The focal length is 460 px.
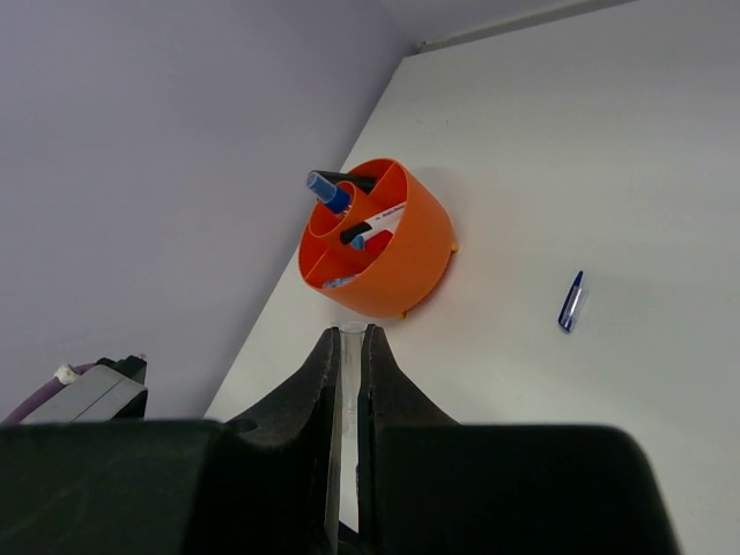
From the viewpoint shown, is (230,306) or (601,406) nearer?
(601,406)

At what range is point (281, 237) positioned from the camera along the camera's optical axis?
0.705m

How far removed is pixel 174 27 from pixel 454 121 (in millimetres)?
366

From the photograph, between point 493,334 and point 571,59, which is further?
point 571,59

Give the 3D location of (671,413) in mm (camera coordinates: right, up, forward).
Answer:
(184, -82, 278)

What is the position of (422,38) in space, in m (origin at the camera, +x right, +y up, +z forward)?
(0.082, 0.393, 0.736)

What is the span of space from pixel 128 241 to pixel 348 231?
0.345m

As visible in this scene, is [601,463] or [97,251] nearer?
[601,463]

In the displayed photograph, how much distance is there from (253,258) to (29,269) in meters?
0.274

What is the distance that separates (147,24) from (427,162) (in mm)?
374

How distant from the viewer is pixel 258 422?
0.250 ft

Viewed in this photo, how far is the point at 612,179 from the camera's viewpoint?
1.243 ft

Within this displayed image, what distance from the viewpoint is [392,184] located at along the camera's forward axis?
445mm

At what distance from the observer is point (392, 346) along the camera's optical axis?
464mm

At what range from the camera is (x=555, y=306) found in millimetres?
363

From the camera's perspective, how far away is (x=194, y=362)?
668 millimetres

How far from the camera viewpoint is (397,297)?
0.429 metres

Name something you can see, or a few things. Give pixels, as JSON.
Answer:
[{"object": "thin clear tube", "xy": [350, 382]}]
